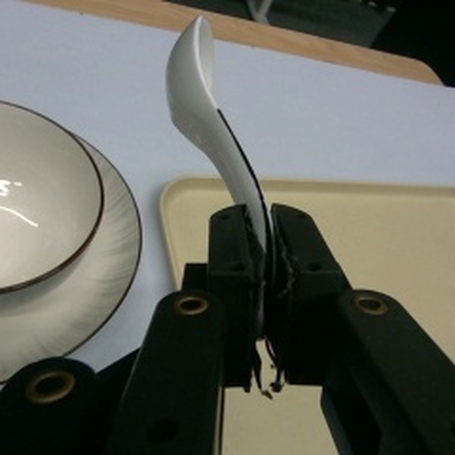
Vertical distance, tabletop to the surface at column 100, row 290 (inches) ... 0.7
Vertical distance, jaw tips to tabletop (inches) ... 6.2
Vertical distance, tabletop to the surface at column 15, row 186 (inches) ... 1.1
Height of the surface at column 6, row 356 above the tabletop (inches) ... 0.7
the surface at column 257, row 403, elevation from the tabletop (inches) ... 0.0
